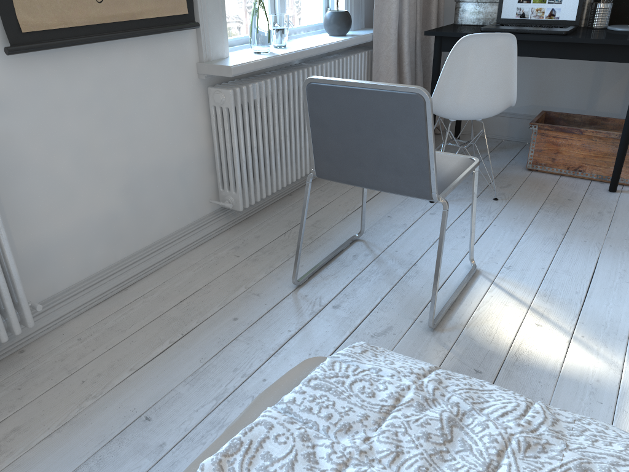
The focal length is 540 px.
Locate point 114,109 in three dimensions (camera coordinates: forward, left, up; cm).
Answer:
(195, 71, 49)

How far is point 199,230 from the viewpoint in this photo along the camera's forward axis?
2440 millimetres

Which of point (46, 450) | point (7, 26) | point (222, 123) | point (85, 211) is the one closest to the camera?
point (46, 450)

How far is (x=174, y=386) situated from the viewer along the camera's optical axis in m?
1.61

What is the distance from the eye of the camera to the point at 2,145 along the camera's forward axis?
164 cm

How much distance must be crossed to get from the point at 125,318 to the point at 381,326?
899 millimetres

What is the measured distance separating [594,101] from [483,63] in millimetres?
1377

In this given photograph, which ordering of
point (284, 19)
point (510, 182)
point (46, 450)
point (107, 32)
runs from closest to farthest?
point (46, 450) → point (107, 32) → point (284, 19) → point (510, 182)

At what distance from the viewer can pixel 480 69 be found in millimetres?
2473

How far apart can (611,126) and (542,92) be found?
22.2 inches

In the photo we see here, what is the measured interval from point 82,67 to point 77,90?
0.26ft

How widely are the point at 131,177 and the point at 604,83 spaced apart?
2879mm

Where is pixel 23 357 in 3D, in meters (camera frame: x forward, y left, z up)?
(1.74, 0.93, -0.36)

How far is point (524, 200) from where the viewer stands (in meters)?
2.80

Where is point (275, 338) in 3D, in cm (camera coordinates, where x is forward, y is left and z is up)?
(180, 13, -31)

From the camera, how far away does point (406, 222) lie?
259cm

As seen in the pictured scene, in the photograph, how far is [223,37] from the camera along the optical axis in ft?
7.52

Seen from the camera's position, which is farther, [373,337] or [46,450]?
[373,337]

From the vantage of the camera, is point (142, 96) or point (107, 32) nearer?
point (107, 32)

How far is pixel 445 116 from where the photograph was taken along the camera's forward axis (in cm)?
265

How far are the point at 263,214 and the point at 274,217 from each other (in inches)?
2.5

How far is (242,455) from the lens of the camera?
2.05ft
